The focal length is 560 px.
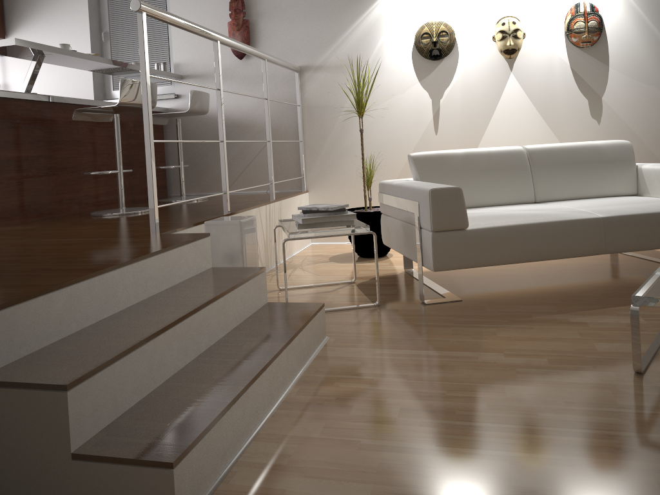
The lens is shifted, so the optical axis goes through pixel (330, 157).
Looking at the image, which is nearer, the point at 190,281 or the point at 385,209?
the point at 190,281

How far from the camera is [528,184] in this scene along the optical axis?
11.0ft

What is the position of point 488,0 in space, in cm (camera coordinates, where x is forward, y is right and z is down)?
(434, 122, -121)

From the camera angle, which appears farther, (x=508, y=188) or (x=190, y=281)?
(x=508, y=188)

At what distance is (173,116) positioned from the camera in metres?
4.61

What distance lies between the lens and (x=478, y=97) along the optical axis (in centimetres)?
438

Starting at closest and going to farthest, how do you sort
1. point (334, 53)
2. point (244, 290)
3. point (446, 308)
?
point (244, 290), point (446, 308), point (334, 53)

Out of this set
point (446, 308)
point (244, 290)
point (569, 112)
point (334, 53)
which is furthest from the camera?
point (334, 53)

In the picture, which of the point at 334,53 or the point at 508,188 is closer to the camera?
the point at 508,188

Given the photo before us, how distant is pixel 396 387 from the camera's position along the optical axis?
1.84m

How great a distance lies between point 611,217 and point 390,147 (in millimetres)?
2028

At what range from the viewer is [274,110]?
4805 mm

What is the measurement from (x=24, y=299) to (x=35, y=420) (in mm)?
320

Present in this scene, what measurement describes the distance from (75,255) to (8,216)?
1568mm

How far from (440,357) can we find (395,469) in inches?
29.2

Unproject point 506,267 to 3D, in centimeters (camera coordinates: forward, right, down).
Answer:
(345, 108, 68)

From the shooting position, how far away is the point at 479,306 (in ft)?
8.78

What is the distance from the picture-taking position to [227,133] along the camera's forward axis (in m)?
4.92

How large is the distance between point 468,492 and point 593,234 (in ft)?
5.98

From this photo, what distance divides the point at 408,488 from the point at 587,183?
2617 millimetres

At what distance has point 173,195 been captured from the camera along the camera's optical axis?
5.06 m

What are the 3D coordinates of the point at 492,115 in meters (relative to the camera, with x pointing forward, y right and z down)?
(4.36, 1.25, -0.33)

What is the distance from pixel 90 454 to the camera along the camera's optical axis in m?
1.23
